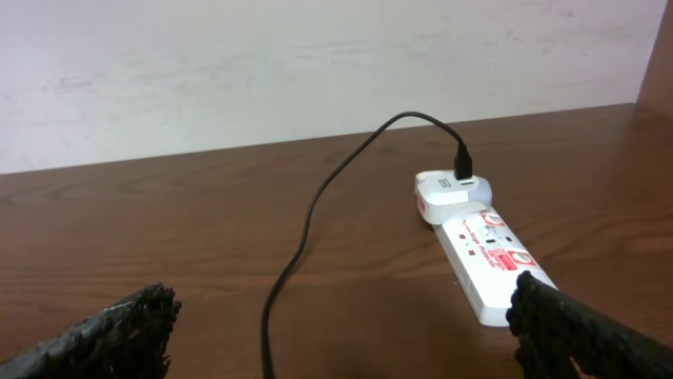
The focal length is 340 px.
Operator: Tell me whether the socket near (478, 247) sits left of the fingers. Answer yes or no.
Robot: no
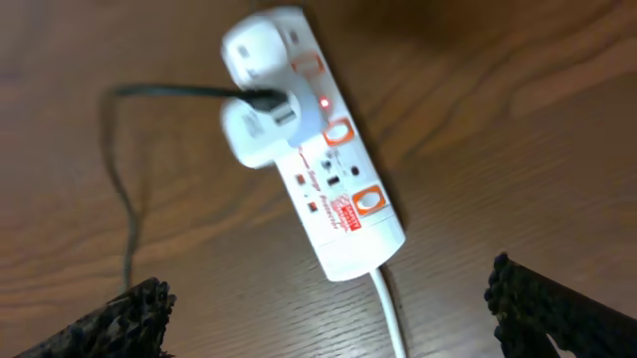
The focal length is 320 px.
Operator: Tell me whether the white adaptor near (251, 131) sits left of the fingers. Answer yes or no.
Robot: yes
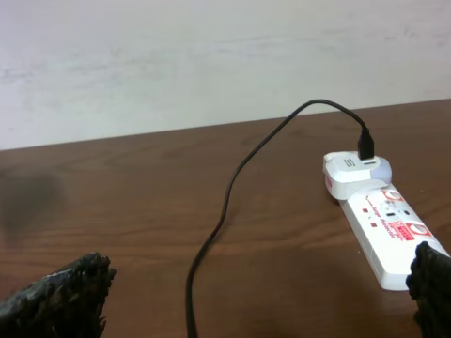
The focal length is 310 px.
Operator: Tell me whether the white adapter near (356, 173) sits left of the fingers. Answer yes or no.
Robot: no
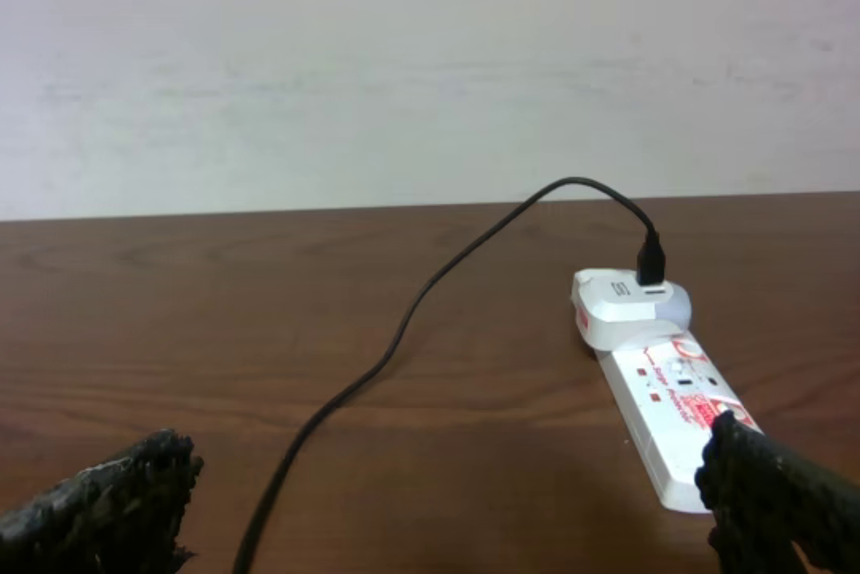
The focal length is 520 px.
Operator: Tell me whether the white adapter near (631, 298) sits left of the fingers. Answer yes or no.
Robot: no
